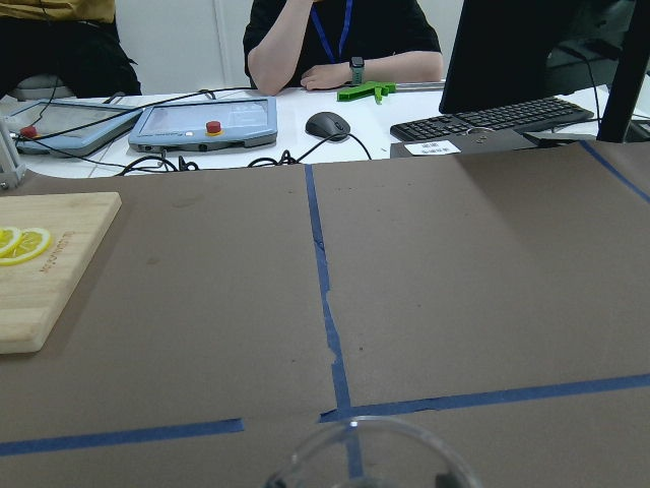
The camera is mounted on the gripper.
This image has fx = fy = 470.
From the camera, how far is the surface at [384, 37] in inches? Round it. About 50in.
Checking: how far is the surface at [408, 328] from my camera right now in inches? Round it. About 16in.
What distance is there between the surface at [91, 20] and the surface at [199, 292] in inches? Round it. About 56in.
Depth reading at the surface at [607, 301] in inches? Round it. About 17in.
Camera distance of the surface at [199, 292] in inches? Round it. About 17in.
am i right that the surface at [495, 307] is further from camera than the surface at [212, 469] Yep.
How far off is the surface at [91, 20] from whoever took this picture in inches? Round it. About 58in.
